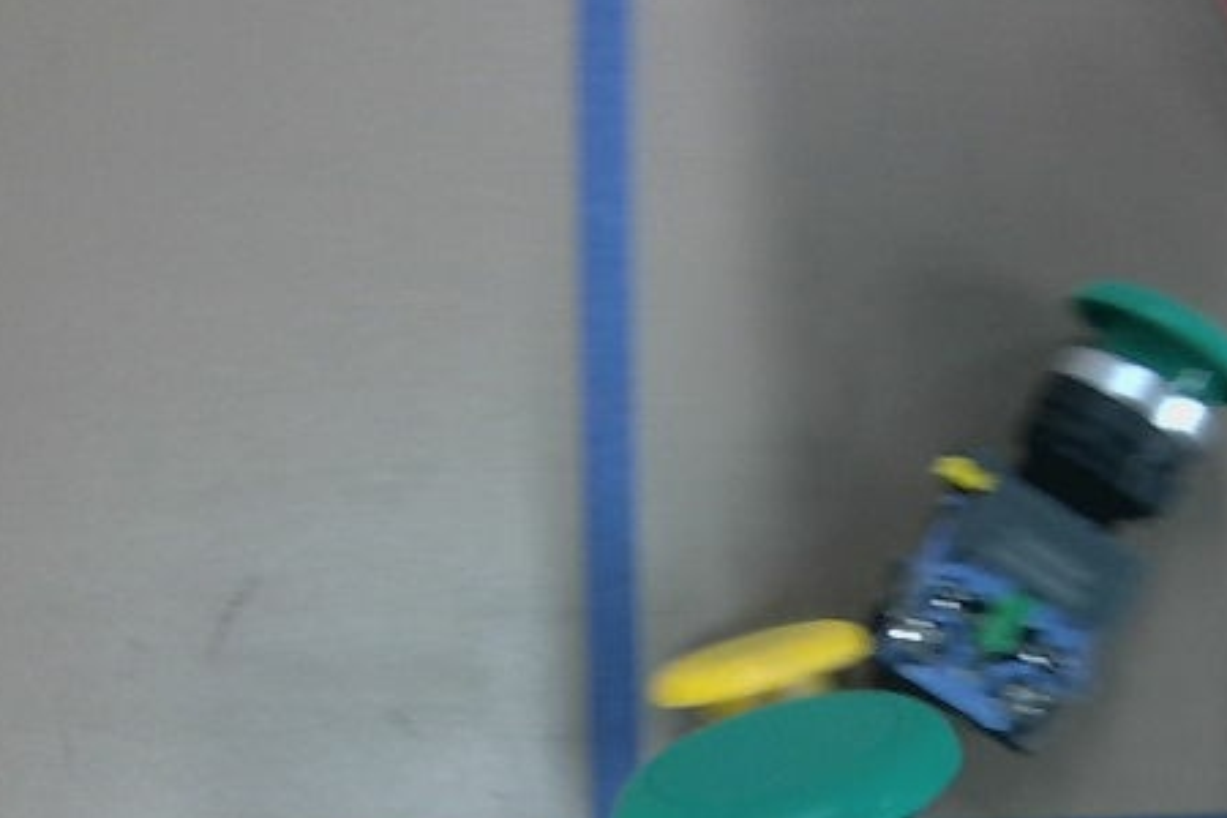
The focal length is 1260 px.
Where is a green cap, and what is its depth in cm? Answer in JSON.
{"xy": [1143, 328], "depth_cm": 21.3}
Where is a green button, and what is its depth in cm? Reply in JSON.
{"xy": [800, 781], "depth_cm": 14.2}
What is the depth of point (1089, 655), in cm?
21.8
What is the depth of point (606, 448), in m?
0.237
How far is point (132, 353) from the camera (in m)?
0.230
